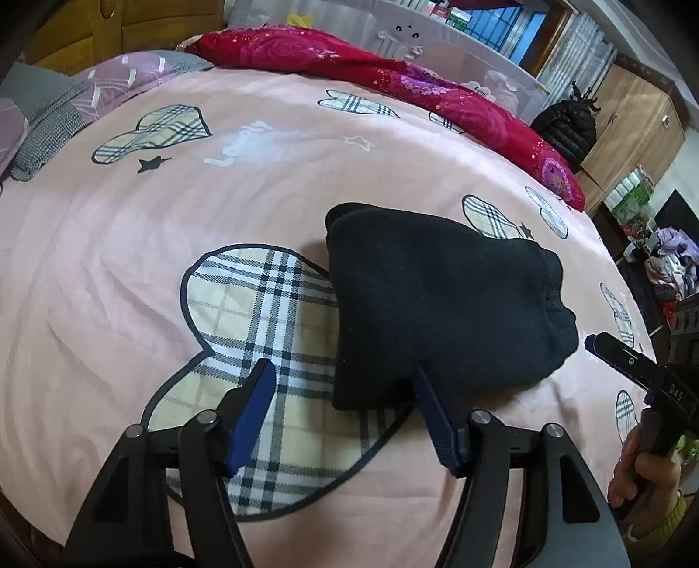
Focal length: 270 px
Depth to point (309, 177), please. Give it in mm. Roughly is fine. That's 296 mm.
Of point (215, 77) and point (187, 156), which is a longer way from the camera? Point (215, 77) lies farther out.
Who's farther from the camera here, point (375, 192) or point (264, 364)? Farther: point (375, 192)
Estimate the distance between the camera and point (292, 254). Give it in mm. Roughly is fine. Roughly 225 mm.
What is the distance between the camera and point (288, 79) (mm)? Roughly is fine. About 537 mm.
